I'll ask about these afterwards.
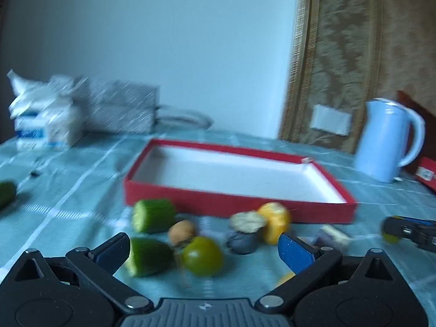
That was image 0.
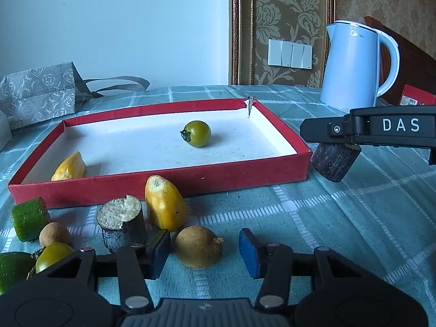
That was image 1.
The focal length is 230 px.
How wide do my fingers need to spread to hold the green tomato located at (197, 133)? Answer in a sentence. For the green tomato located at (197, 133), the width is 3.6 centimetres.
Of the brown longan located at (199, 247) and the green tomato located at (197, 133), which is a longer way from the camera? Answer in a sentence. Seen from the camera, of the brown longan located at (199, 247) and the green tomato located at (197, 133) the further one is the green tomato.
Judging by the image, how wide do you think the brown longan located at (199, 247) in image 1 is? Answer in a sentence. Edge to edge, the brown longan located at (199, 247) in image 1 spans 3.2 centimetres.
